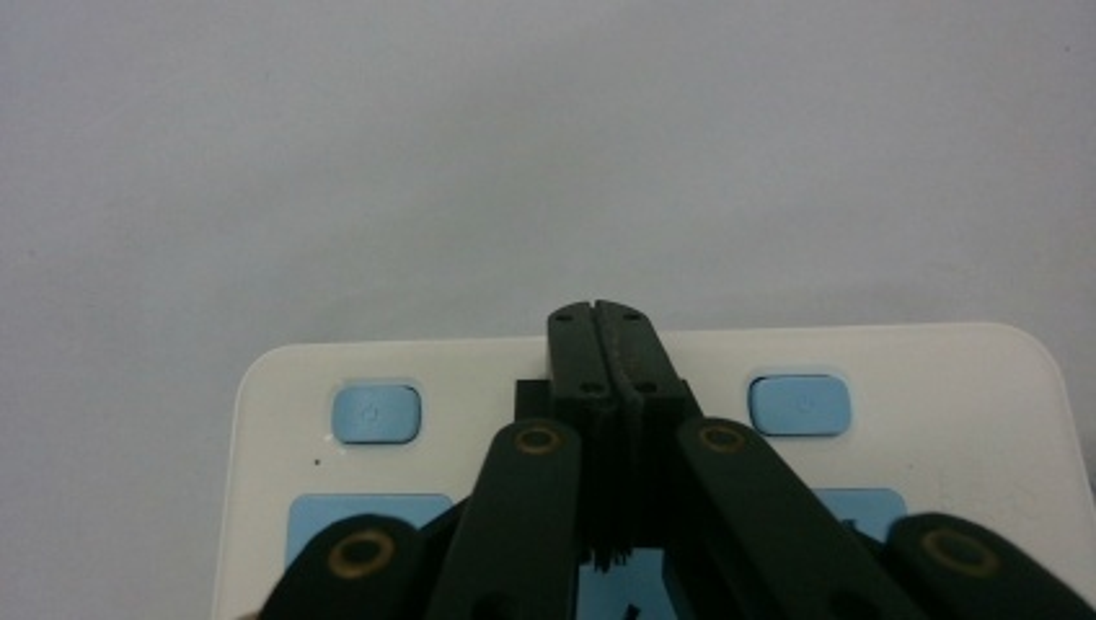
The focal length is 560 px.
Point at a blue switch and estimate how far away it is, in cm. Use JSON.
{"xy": [800, 406], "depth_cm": 11.0}
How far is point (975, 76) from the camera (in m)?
0.16
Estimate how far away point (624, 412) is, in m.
0.08
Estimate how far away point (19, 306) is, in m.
0.16
